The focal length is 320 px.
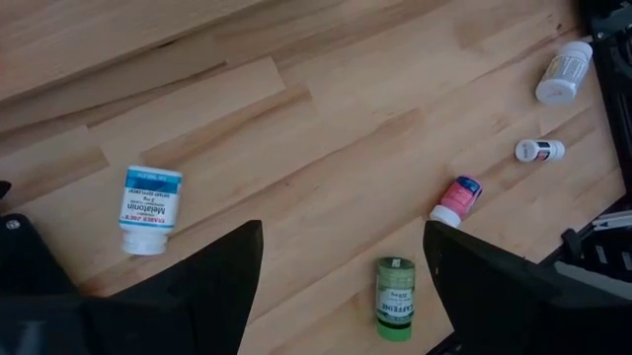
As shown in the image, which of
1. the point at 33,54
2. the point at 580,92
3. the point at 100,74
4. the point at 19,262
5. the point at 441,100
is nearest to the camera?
the point at 33,54

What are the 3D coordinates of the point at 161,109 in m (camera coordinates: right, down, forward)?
(-0.165, -0.075, 0.336)

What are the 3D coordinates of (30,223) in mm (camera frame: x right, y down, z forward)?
(-262, 39, 287)

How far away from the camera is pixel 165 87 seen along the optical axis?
13.23 inches

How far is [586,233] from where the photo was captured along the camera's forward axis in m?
0.580

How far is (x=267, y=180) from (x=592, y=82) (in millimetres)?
607

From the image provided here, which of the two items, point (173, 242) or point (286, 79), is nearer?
point (173, 242)

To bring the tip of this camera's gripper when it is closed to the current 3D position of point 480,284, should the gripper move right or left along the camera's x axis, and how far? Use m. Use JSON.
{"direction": "right", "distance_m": 0.029}

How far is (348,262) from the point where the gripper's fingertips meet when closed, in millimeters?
326

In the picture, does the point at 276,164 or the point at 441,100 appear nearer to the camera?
the point at 276,164

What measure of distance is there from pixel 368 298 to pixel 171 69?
0.372 m

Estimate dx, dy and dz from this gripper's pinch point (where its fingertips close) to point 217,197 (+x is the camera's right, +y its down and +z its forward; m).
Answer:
(-0.123, 0.000, 0.252)

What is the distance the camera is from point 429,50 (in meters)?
0.443

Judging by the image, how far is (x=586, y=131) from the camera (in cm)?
56.5

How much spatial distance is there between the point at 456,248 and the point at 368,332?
1.326 feet

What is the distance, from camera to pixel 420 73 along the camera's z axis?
440mm

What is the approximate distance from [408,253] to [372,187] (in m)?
0.112

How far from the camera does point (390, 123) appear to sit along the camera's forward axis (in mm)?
429

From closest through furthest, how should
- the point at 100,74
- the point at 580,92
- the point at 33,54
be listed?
the point at 33,54, the point at 100,74, the point at 580,92

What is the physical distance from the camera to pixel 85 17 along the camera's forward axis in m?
0.272

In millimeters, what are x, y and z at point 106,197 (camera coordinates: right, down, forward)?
(-217, 18, 324)

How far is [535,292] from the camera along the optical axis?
0.061 m

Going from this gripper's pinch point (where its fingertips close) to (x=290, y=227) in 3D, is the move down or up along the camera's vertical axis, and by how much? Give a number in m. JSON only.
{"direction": "down", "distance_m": 0.038}

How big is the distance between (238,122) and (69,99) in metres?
0.162

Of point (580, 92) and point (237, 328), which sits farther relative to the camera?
point (580, 92)

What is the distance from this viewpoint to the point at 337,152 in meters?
0.406

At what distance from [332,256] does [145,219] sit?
222 mm
